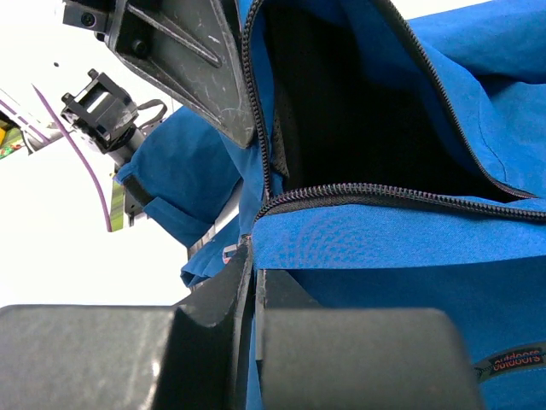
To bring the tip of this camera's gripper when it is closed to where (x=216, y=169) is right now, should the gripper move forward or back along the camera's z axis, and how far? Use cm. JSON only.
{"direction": "forward", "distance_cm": 23.4}

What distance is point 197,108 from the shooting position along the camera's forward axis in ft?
0.498

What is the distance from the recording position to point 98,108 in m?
0.421

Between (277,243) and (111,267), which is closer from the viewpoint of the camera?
(277,243)

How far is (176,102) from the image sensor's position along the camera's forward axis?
559mm

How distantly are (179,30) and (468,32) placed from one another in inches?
11.75

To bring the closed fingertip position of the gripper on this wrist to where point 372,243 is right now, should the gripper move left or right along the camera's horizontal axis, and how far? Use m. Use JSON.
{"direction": "right", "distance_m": 0.039}

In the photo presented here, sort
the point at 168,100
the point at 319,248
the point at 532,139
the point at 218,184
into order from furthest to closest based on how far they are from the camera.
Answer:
the point at 168,100 → the point at 218,184 → the point at 532,139 → the point at 319,248

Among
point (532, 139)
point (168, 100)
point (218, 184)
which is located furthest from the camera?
point (168, 100)

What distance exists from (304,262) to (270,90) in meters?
0.078

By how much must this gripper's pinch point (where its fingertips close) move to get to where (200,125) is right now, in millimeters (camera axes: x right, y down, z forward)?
(-72, -106, 207)

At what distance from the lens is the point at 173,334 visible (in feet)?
0.114

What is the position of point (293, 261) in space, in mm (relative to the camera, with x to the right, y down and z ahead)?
(7, 16, 106)

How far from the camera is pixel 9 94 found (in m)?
0.665

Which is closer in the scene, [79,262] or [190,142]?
[190,142]

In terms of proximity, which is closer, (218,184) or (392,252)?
(392,252)

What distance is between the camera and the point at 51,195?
60.8 centimetres

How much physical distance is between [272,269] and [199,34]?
0.346 feet

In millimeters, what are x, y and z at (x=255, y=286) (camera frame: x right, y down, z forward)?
(-5, 22, 96)

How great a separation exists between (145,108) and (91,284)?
28.5 centimetres

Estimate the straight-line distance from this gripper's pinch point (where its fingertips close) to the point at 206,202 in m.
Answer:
0.261

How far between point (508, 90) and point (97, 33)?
37.8 centimetres

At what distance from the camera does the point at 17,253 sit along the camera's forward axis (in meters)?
0.541

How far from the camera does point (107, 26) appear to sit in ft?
0.504

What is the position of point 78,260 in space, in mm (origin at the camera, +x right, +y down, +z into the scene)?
(-278, 72, 472)

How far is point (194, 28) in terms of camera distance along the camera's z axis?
0.143m

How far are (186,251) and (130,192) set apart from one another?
94 mm
